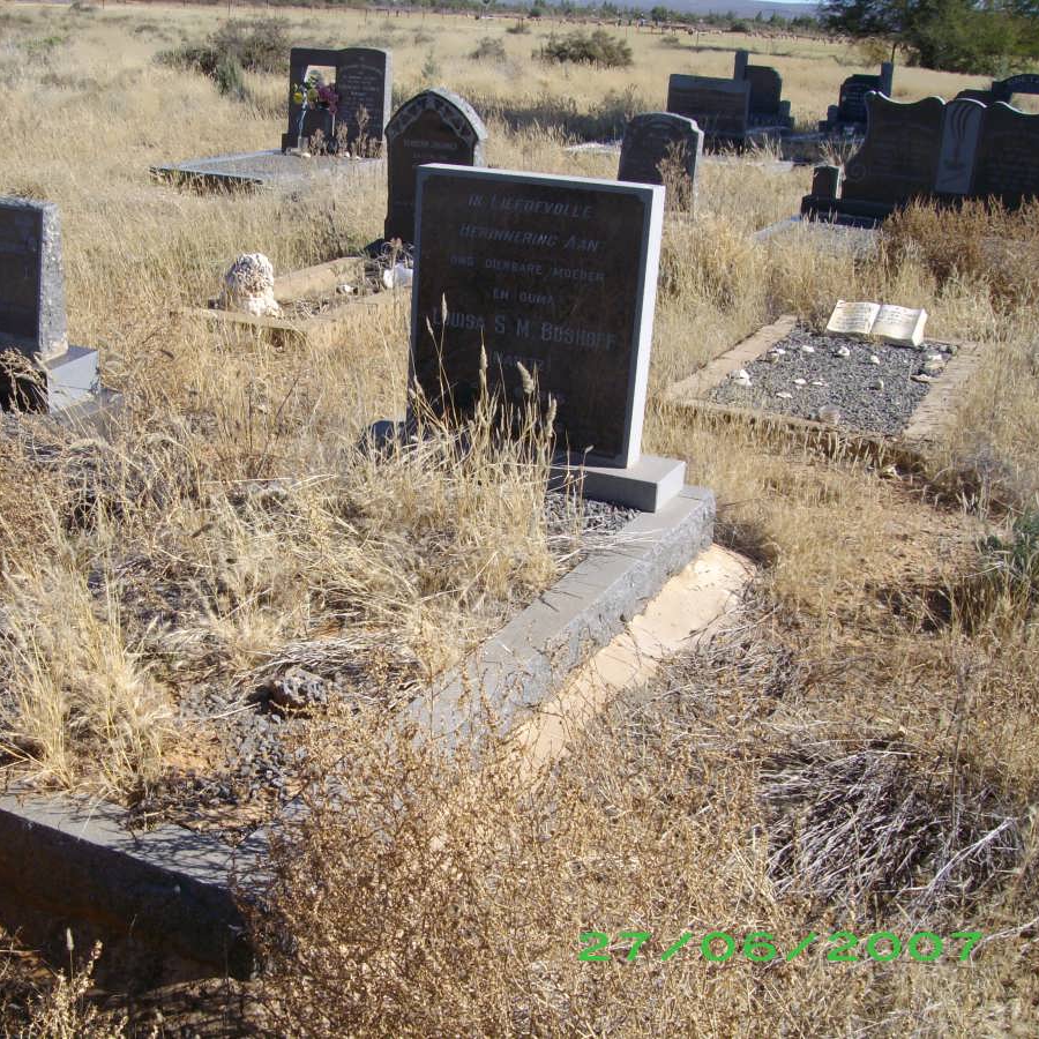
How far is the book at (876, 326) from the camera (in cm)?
628.2
